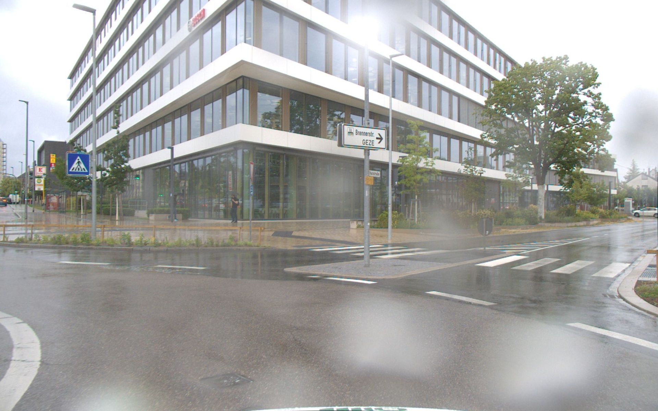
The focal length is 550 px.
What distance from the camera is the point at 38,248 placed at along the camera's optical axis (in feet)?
62.8

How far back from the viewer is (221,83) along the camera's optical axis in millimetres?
39447

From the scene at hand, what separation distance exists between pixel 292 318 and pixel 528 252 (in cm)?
1415

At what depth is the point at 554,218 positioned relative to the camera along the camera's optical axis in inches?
1759

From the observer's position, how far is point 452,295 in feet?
31.8

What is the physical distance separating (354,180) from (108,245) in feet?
103

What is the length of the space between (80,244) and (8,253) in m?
3.53

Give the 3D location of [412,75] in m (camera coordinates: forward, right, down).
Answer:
(14.01, 1.97, -3.05)

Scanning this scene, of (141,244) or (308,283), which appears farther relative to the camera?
(141,244)

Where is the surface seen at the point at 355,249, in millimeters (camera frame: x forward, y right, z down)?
(19668, 768, 1611)

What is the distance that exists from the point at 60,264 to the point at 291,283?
38.7ft

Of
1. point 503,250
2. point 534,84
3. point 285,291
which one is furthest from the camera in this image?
point 534,84

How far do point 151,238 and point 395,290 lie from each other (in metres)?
12.9

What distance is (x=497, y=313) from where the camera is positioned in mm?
8139

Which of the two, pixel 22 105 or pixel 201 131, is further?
pixel 201 131

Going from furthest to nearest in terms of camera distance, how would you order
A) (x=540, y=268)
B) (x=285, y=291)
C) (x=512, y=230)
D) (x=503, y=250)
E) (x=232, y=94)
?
(x=232, y=94), (x=512, y=230), (x=503, y=250), (x=540, y=268), (x=285, y=291)

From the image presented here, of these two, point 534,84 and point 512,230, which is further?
point 534,84

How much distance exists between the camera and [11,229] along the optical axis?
18876 millimetres

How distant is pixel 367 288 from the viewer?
1037cm

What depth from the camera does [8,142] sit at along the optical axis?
61.5 ft

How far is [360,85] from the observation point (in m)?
44.8

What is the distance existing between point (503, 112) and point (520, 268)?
113ft

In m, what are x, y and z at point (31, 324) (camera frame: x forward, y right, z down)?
(6.70, -3.66, 1.42)
